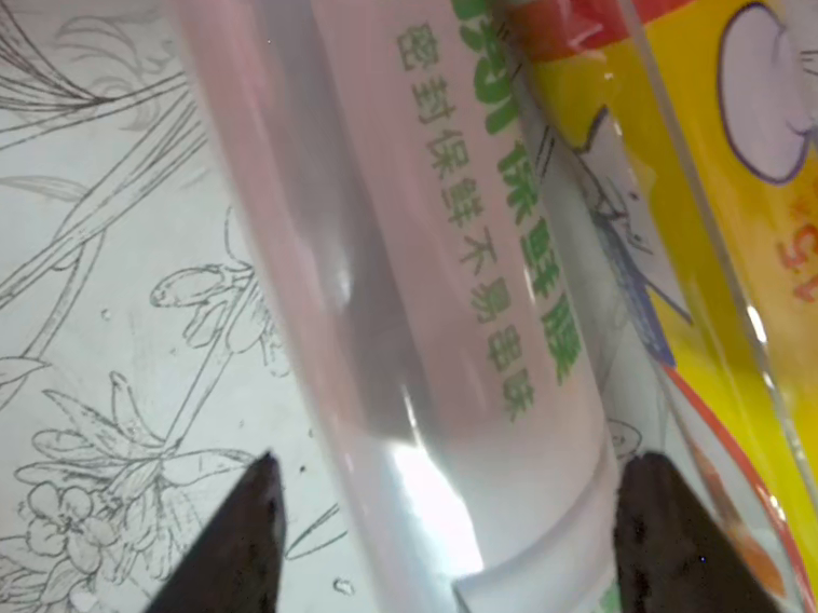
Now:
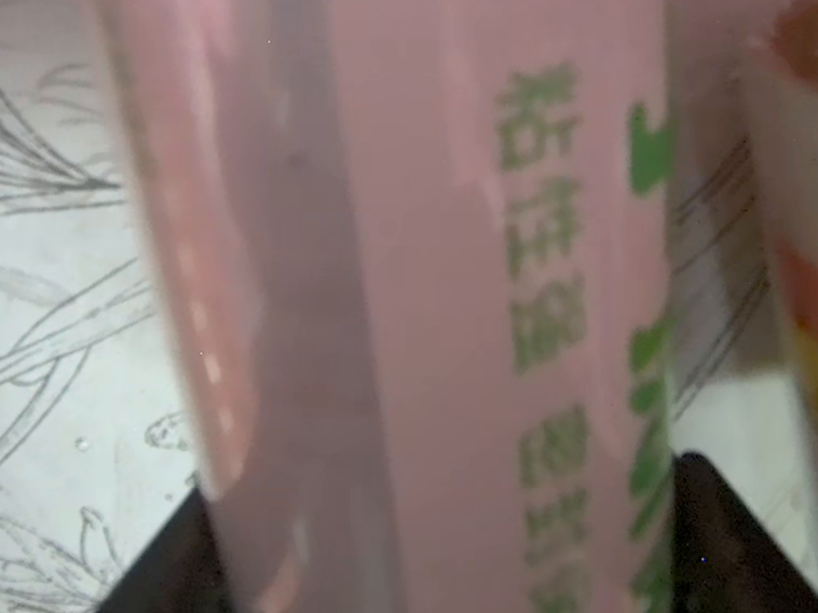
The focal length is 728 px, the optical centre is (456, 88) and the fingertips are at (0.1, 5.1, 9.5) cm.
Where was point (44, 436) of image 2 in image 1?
[79, 311]
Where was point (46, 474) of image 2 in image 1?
[83, 345]
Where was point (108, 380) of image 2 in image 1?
[120, 256]
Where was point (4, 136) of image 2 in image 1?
[37, 76]
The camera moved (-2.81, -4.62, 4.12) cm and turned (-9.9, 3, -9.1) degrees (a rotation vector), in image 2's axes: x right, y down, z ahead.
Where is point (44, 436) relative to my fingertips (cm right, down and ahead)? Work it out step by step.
Same point in image 1: (79, 311)
Lens distortion: small
Without the rotation = (79, 311) rotated by (9.9, -3, 9.1) degrees = (21, 120)
Parallax in y = 120 − 436 = -316 px
Pixels from centre = 120 − 88 = 32 px
Depth = (focal length × move down − pixels from centre × move ahead) / parallax = (728 × (-4.62) − 32 × 4.12) / (-316) = (-3363.36 − 131.84) / (-316) = -3495.2 / (-316) = 11.1 cm
Right of the camera ≈ -6.3 cm
Down from the camera ≈ 4.9 cm
Offset = (right, down, depth) − fingertips = (-6.3, 4.9, 11.1) − (0.1, 5.1, 9.5) = (-6.4, -0.2, 1.6) cm
If I closed now, would that point be between the fingertips? no
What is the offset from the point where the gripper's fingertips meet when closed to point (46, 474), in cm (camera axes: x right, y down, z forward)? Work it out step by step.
Same point in image 1: (83, 345)
Lens distortion: small
Without the rotation = (83, 345) rotated by (9.9, -3, 9.1) degrees = (23, 153)
Parallax in y = 153 − 474 = -321 px
Pixels from centre = 153 − 88 = 65 px
Depth = (focal length × move down − pixels from centre × move ahead) / parallax = (728 × (-4.62) − 65 × 4.12) / (-321) = (-3363.36 − 267.8) / (-321) = -3631.16 / (-321) = 11.3 cm
Right of the camera ≈ -6.4 cm
Down from the camera ≈ 5.6 cm
Offset = (right, down, depth) − fingertips = (-6.4, 5.6, 11.3) − (0.1, 5.1, 9.5) = (-6.5, 0.5, 1.8) cm
If I closed now, would that point be between the fingertips? no
